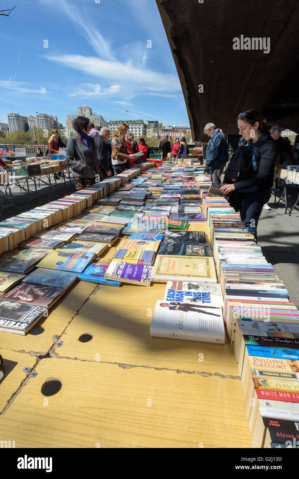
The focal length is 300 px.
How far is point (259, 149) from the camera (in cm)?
184.1
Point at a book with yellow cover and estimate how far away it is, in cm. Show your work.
Position in the image: (184, 268)
Endpoints: (153, 268), (215, 269)
Size in pixels = sqrt((215 - 153)^2 + (269 - 268)^2) = 62 px
Physical size: about 25.2 cm
Distance = focal length * physical size / size in pixels = 300 * 25.2 / 62 = 121.9 cm
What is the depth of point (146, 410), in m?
0.758
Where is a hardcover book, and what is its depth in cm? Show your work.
Position in the image: (188, 322)
Endpoints: (152, 318), (223, 326)
Size in pixels = sqrt((223 - 152)^2 + (326 - 318)^2) = 71 px
Physical size: about 22.5 cm
Distance = focal length * physical size / size in pixels = 300 * 22.5 / 71 = 95.1 cm
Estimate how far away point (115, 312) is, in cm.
105.5
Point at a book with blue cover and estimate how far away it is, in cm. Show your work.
Position in the image: (97, 275)
Endpoints: (83, 271), (120, 282)
Size in pixels = sqrt((120 - 83)^2 + (282 - 271)^2) = 39 px
Physical size: about 16.1 cm
Distance = focal length * physical size / size in pixels = 300 * 16.1 / 39 = 123.8 cm
